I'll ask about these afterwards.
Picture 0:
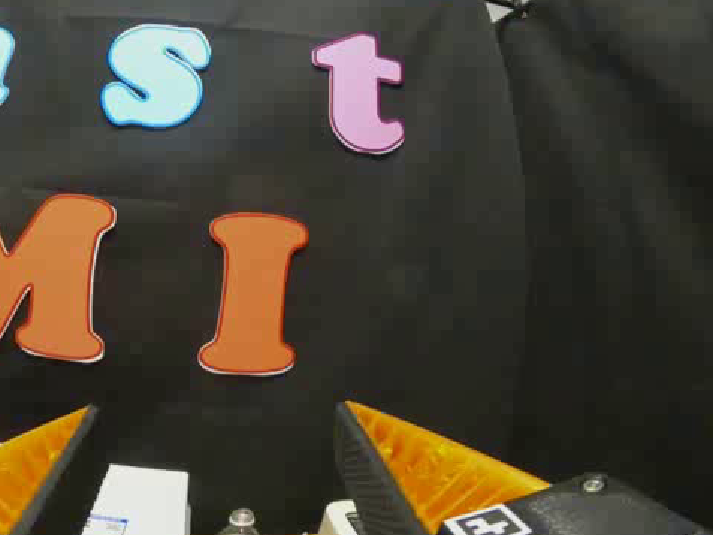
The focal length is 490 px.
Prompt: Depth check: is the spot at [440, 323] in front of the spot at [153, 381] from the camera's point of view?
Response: No

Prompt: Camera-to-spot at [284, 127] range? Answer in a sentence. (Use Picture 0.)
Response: I'd estimate 29.9 in.

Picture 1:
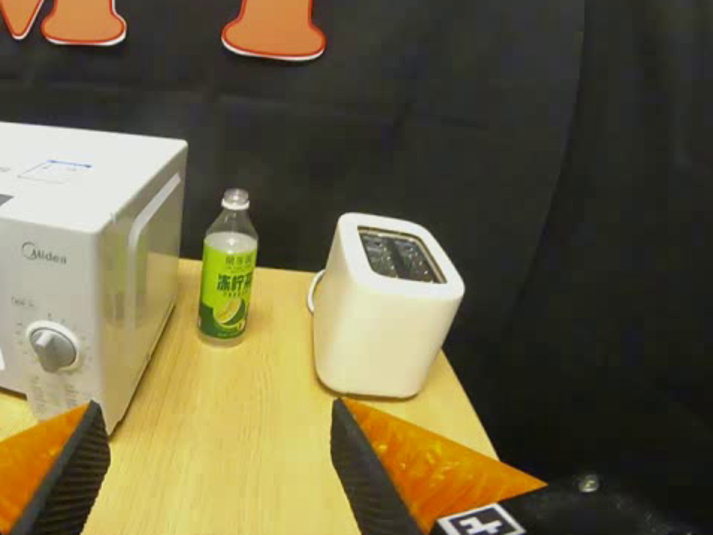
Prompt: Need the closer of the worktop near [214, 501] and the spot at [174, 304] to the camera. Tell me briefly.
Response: The worktop near [214, 501], I think.

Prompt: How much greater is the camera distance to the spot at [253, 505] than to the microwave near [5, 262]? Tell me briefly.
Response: by 3.8 in

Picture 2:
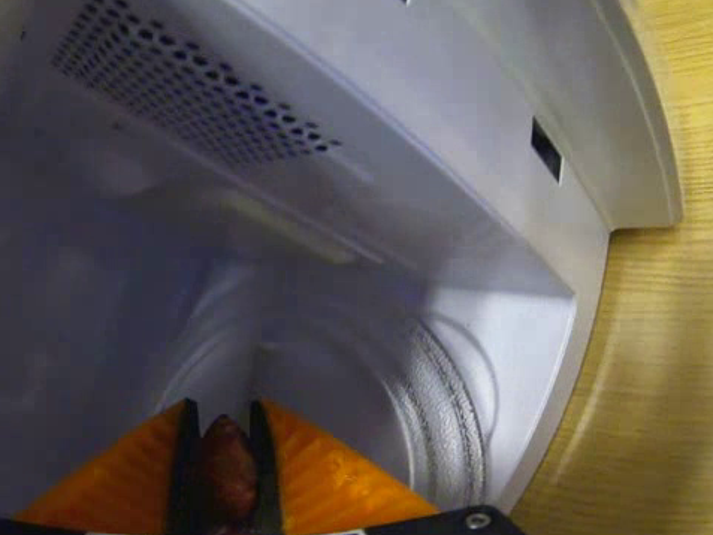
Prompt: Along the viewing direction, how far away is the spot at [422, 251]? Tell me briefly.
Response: 6.5 in from the camera.

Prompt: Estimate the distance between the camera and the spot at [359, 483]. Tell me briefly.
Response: 4.0 in, roughly.

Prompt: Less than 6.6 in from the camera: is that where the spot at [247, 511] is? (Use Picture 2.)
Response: Yes

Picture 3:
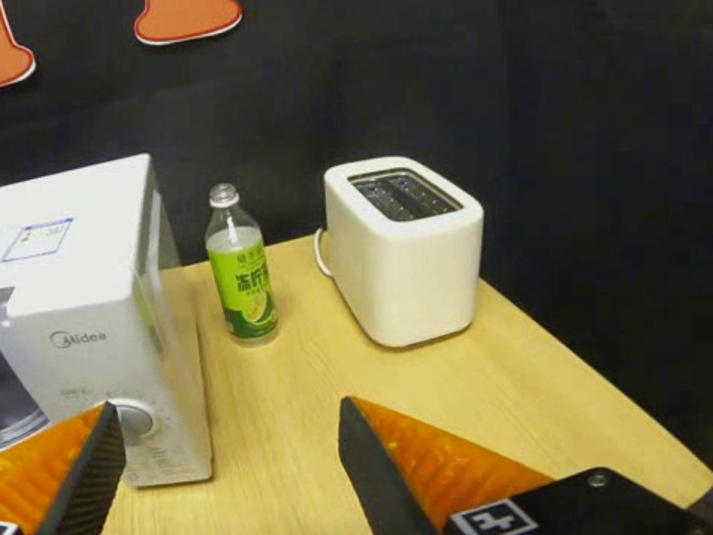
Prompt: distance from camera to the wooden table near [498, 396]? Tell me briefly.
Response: Approximately 17.9 in.

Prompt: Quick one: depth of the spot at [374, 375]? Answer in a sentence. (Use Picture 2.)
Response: The depth is 8.4 in.

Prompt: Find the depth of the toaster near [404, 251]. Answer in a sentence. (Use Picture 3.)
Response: Its depth is about 17.7 in.

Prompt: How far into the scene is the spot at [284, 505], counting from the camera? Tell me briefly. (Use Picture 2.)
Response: About 3.5 in from the camera.

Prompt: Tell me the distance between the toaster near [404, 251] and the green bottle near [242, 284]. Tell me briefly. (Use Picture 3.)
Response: Straight line: 6.9 in.

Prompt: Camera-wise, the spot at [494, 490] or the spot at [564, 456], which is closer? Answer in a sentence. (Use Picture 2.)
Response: It looks like the spot at [494, 490] is nearer.

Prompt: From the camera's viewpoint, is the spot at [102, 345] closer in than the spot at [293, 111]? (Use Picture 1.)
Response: Yes

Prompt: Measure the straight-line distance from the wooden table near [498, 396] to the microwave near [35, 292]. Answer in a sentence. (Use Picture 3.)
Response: I'd say 16.6 in.

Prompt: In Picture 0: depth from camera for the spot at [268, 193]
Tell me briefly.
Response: 29.2 in.

